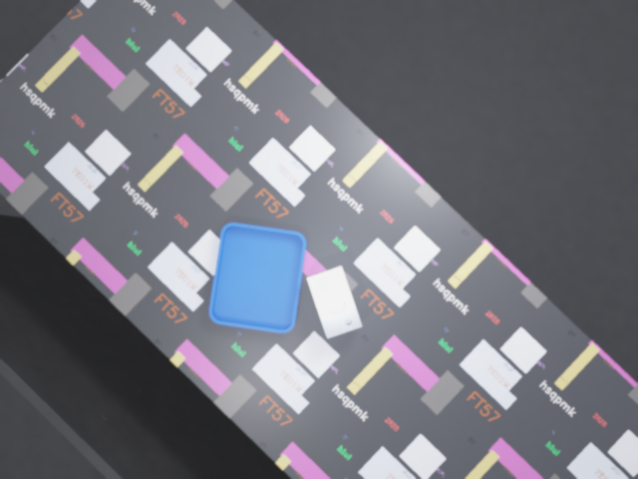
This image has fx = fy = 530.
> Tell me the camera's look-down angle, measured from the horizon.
88 degrees
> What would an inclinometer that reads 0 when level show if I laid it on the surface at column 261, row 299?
0 degrees
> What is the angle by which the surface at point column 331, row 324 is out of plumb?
90 degrees
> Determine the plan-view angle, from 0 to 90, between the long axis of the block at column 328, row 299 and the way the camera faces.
20 degrees
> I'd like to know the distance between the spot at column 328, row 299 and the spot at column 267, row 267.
14.7 cm
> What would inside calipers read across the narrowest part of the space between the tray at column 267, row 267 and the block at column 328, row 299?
1.1 cm
